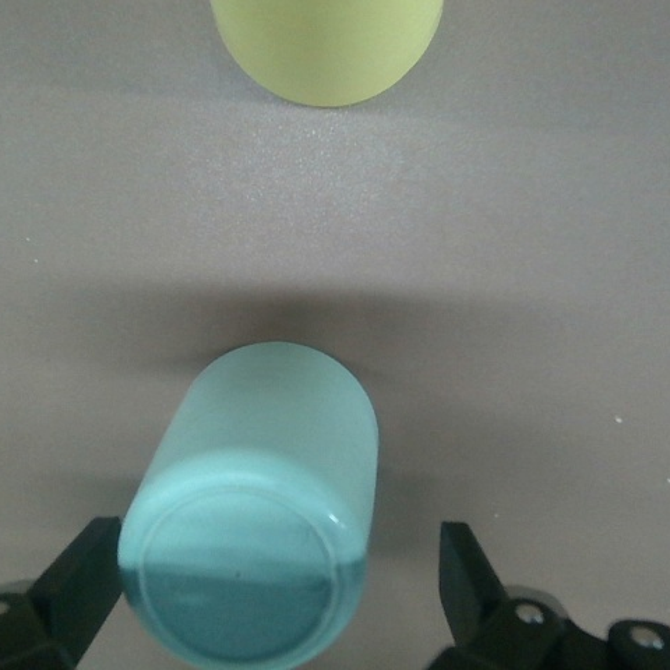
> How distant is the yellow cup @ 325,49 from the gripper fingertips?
13.7 cm
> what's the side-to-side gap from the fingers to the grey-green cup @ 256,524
Left by 0.4 cm
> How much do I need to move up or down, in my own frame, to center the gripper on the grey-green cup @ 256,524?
Up by 2.5 cm
